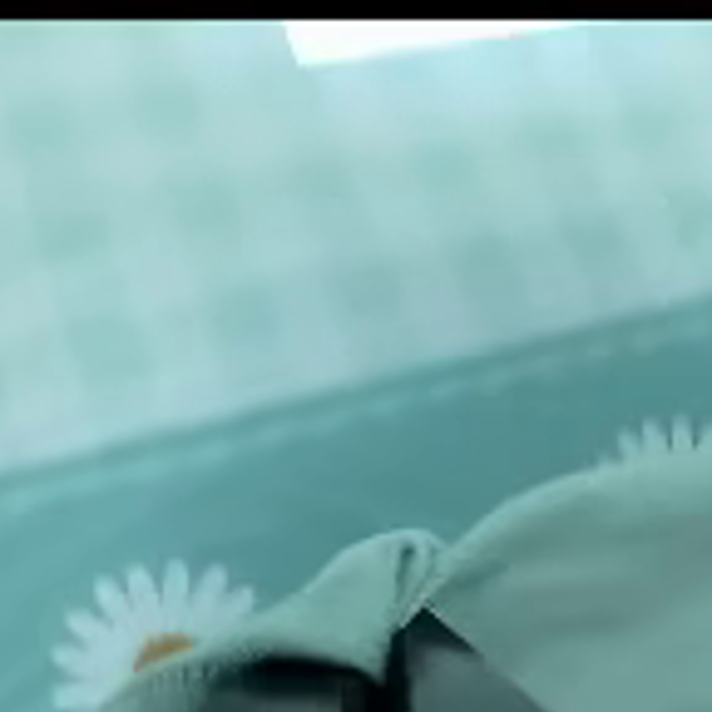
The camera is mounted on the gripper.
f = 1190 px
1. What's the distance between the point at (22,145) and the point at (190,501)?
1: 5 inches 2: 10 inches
2: 10 inches
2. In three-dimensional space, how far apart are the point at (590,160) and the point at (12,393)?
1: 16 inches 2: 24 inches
1: 16 inches
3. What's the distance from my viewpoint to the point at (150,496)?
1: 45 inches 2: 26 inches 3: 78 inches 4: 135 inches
2: 26 inches
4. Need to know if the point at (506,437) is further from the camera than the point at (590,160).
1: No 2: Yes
1: No
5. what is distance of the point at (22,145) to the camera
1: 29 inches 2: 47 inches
1: 29 inches
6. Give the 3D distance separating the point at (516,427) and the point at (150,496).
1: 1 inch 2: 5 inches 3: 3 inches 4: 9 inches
4: 9 inches
